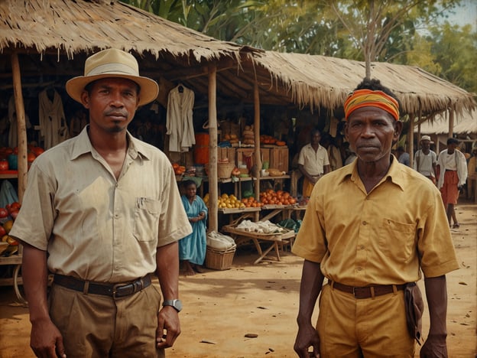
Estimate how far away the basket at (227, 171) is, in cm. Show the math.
Endpoints: (217, 167), (234, 167)
Actual size ≈ 30.7 cm
Size in the image = 234 - 217 = 17 px
Focal length ≈ 530 px
Depth = focal length × actual size / size in the image = 530 × 30.7 / 17 = 957.1 cm
